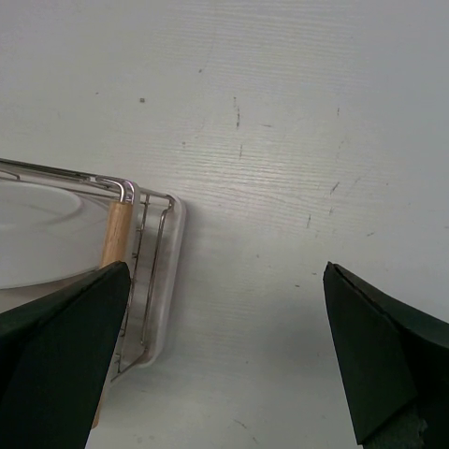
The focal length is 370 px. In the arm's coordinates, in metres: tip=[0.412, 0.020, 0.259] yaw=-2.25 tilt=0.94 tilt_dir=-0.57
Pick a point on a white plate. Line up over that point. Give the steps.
White plate: pixel (13, 234)
Where the gripper would land: (268, 256)
Gap right in the picture ≈ -0.155 m
Gap up in the picture ≈ 0.016 m
Picture right, in the arm's axes = (cos(yaw), sin(yaw)) = (cos(-2.25), sin(-2.25)) = (-0.628, -0.778)
Picture up, in the arm's axes = (-sin(yaw), cos(yaw)) = (0.778, -0.628)
Move = gap right × picture right + gap up × picture up = -0.155 × (-0.628, -0.778) + 0.016 × (0.778, -0.628) = (0.110, 0.111) m
Target = tip + move = (0.412, 0.020) + (0.110, 0.111) = (0.522, 0.131) m
Length of the move = √(0.110² + 0.111²) = 0.156 m
Lined up before moving (within 0.02 m)? 0.156 ≥ 0.02, so no
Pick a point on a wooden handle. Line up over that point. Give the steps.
Wooden handle: pixel (120, 212)
Where the gripper would land: (268, 256)
Gap right in the picture ≈ -0.078 m
Gap up in the picture ≈ 0.030 m
Picture right, in the arm's axes = (cos(yaw), sin(yaw)) = (cos(-2.25), sin(-2.25)) = (-0.628, -0.778)
Picture up, in the arm's axes = (-sin(yaw), cos(yaw)) = (0.778, -0.628)
Move = gap right × picture right + gap up × picture up = -0.078 × (-0.628, -0.778) + 0.030 × (0.778, -0.628) = (0.072, 0.042) m
Target = tip + move = (0.412, 0.020) + (0.072, 0.042) = (0.484, 0.062) m
Length of the move = √(0.072² + 0.042²) = 0.083 m
Lined up before moving (within 0.02 m)? 0.083 ≥ 0.02, so no
